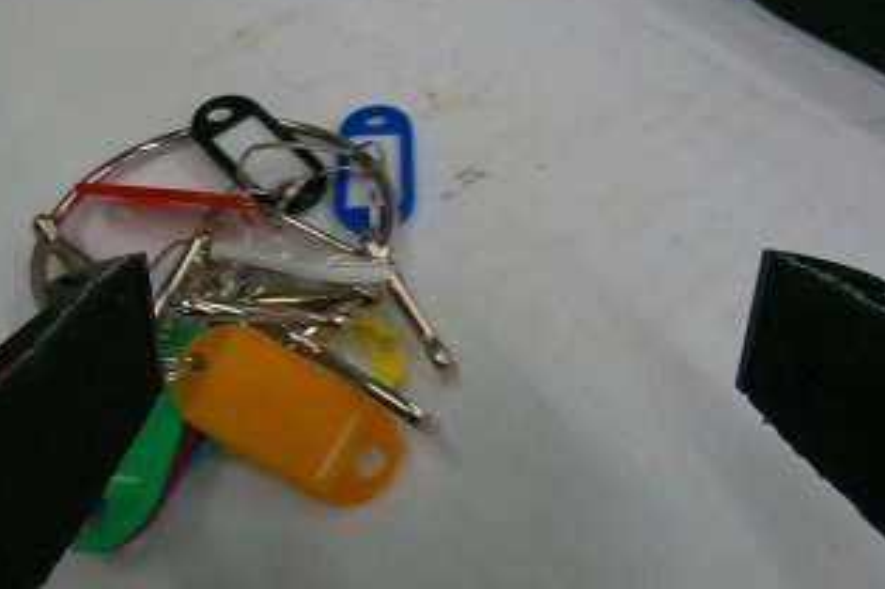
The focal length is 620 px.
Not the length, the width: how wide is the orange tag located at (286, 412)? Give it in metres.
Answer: 0.022 metres.
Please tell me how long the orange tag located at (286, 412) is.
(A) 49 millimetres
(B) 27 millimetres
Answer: (A)
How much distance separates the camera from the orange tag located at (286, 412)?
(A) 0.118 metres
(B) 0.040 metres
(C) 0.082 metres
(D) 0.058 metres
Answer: (A)
